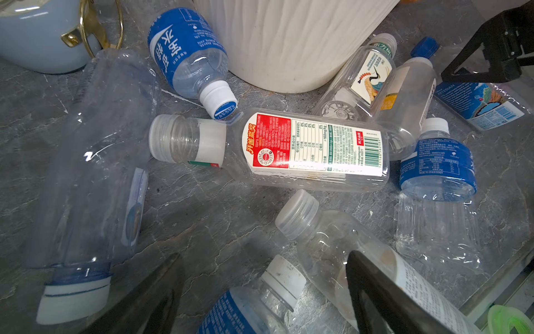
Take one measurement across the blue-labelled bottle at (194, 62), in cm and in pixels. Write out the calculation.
Physical size: about 5.8 cm
Opposite edges: (167, 81), (221, 45)
Size in pixels = sqrt((221 - 167)^2 + (81 - 45)^2) = 65 px
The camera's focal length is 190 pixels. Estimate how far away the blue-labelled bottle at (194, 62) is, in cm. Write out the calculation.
Distance from the camera = focal length * physical size / size in pixels = 190 * 5.8 / 65 = 17.0 cm
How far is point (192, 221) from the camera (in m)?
0.17
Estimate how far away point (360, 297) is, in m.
0.08
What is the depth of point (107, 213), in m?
0.13
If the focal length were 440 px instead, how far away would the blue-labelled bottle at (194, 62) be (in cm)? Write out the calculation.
Distance from the camera = focal length * physical size / size in pixels = 440 * 5.8 / 65 = 39.3 cm
